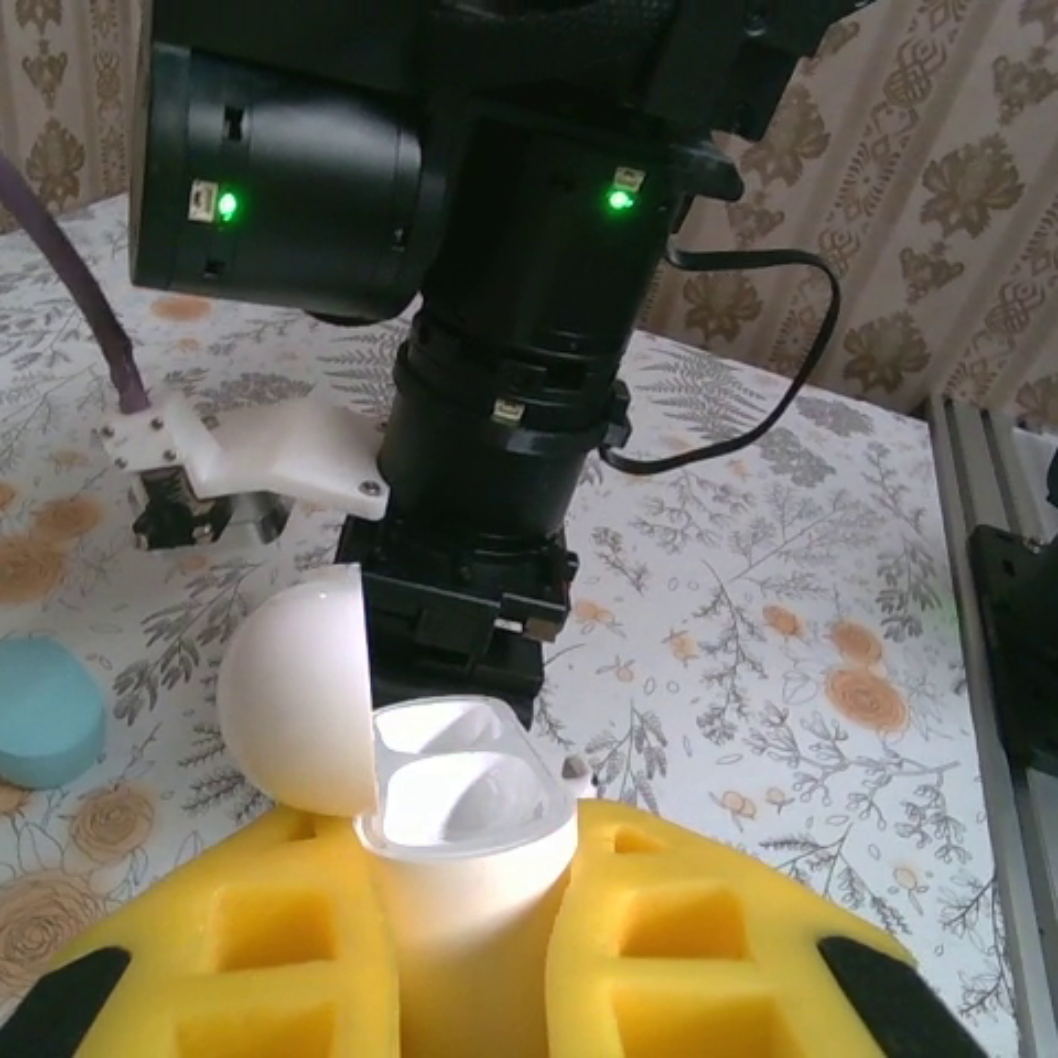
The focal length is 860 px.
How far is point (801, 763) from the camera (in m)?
0.371
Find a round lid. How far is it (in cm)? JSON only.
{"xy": [292, 691], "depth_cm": 7.1}
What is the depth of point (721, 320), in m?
0.745
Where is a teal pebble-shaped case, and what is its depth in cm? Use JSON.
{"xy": [31, 710], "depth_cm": 29.8}
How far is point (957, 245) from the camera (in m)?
0.651
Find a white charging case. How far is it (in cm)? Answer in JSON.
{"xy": [455, 924], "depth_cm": 7.1}
